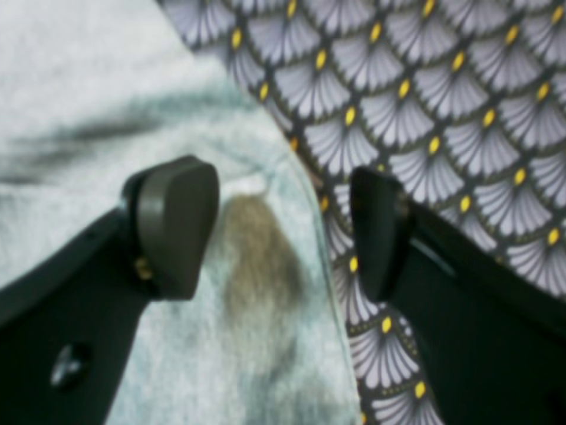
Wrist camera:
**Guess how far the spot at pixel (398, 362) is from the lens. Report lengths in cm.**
It's 13.3 centimeters away.

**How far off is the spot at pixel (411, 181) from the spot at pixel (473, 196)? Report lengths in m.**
roughly 0.027 meters

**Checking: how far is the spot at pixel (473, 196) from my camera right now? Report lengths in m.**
I'd say 0.136 meters.

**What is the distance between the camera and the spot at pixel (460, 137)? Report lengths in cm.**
13.6 centimeters.

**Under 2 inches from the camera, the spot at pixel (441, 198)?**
no

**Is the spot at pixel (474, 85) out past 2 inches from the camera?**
yes

